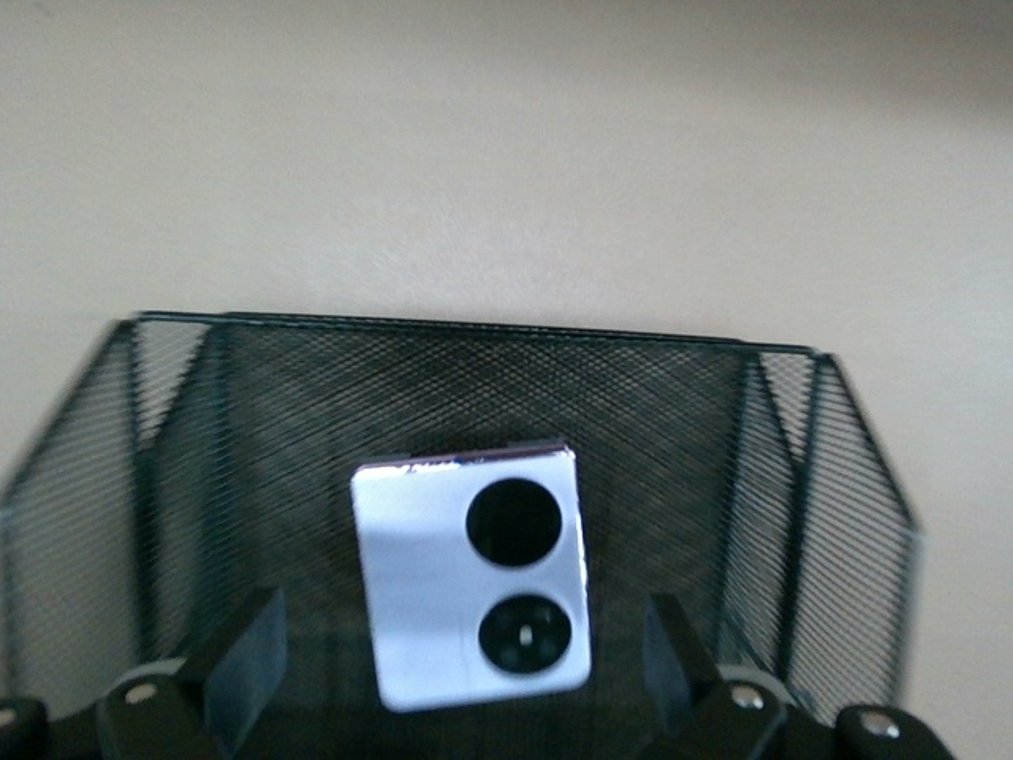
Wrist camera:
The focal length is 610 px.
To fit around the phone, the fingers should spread 0.075 m.
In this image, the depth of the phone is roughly 0.205 m.
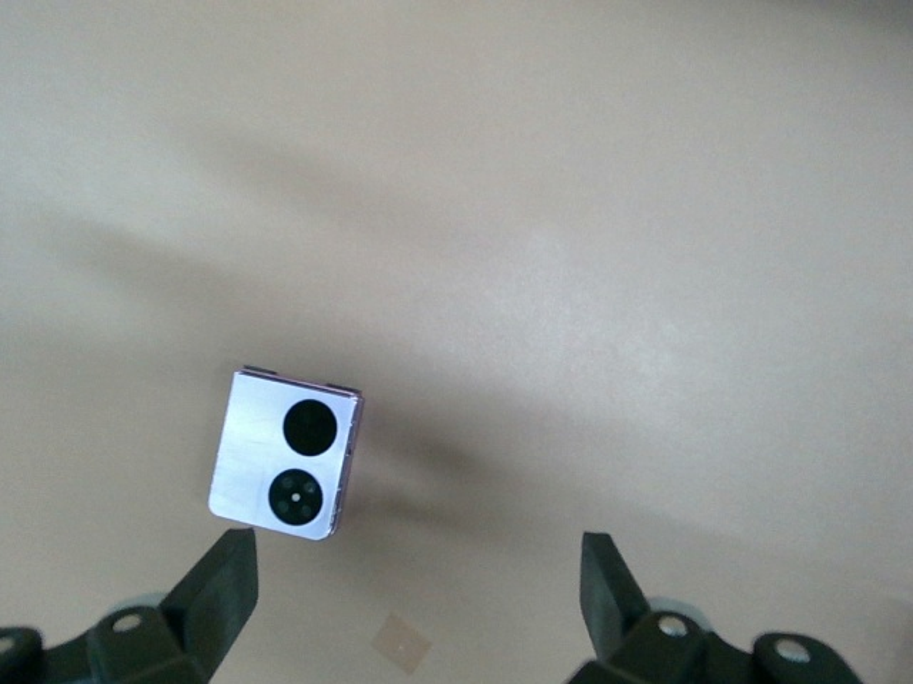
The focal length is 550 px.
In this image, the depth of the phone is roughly 0.313 m.
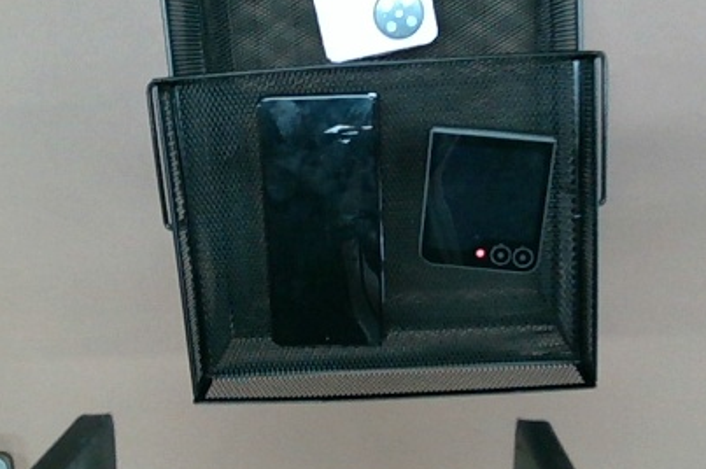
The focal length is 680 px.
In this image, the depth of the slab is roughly 0.407 m.
